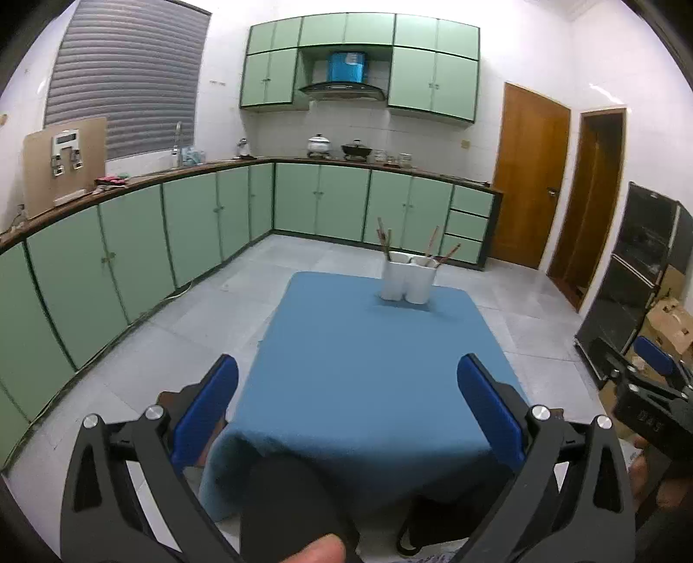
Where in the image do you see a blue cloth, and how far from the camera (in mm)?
[368, 368], 525 mm

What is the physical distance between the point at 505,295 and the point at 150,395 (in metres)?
2.478

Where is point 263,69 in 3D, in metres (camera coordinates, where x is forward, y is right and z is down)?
(1.952, -0.853, -2.176)

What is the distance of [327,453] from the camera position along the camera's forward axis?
1.178ft

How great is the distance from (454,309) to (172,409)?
2.568 ft

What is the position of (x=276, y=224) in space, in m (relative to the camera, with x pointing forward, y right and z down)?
(2.626, -0.728, -0.617)

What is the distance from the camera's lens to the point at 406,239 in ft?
7.852

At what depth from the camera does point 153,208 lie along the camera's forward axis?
3.734 ft

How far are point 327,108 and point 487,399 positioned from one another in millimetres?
3066

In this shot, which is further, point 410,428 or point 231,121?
point 231,121

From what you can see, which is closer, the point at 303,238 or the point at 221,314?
the point at 221,314

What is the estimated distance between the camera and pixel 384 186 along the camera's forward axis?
221.7 cm

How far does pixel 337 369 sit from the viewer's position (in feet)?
1.681

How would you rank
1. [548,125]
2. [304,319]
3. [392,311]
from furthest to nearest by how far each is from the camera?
1. [548,125]
2. [392,311]
3. [304,319]

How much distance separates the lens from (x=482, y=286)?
2060 millimetres

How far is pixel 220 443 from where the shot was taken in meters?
0.359

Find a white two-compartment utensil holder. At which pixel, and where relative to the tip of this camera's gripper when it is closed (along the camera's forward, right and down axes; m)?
[407, 279], offset (0.592, 0.165, -0.048)

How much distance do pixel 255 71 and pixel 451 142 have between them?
85.57 inches

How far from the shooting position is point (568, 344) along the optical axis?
140.6 cm
